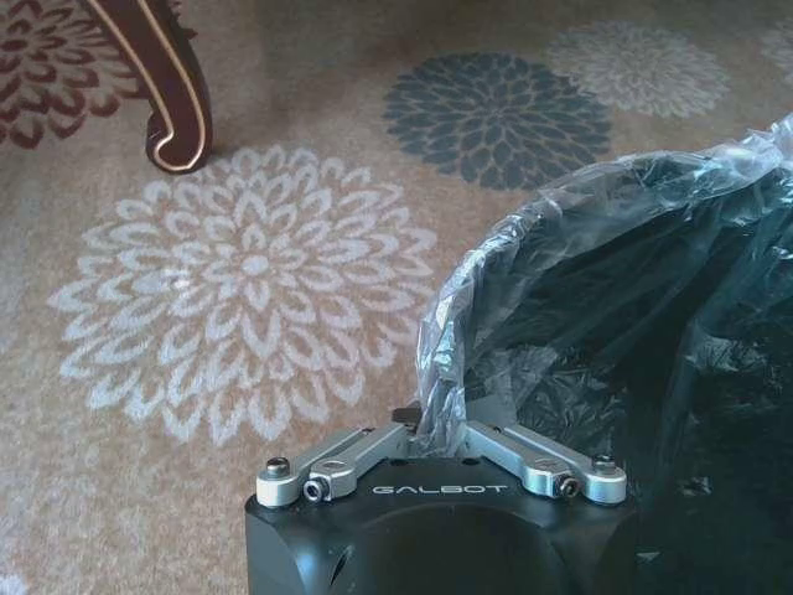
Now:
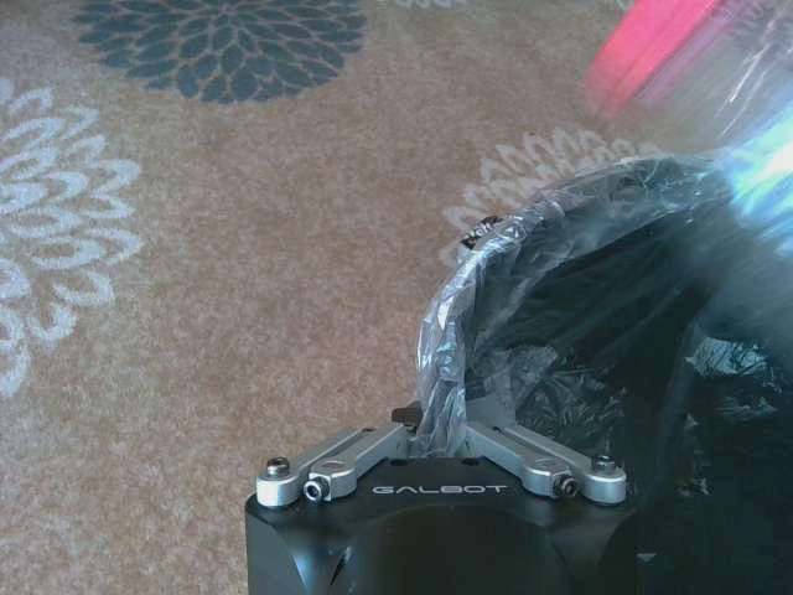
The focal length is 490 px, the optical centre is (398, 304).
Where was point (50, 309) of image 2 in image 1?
[376, 342]
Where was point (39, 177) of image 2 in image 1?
[363, 237]
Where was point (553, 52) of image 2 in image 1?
out of view
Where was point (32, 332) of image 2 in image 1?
[365, 358]
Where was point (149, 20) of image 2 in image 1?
[436, 118]
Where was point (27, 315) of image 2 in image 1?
[361, 344]
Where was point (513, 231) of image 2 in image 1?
moved
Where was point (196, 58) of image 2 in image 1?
[473, 151]
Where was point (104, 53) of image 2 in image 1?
[405, 143]
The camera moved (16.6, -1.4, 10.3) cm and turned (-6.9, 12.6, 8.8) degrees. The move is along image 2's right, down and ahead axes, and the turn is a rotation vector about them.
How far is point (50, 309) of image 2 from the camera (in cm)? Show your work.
Match in image 1: (376, 342)
Lens distortion: small
Corrected for the turn = (376, 342) rotated by (6.9, -12.6, -8.8) degrees = (267, 295)
Disparity in x = 267 - 50 = 217 px
Pixels from centre = 267 - 398 = -131 px
Depth = (focal length * move right - pixels from centre * move ahead) / disparity = (490 * 16.6 - (-131) * 10.3) / 217 = (8134 - (-1349.3)) / 217 = 9483.3 / 217 = 43.7 cm
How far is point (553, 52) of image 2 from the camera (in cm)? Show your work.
Match in image 1: out of view, so can't triangulate
Estimated depth ~ 74.4 cm
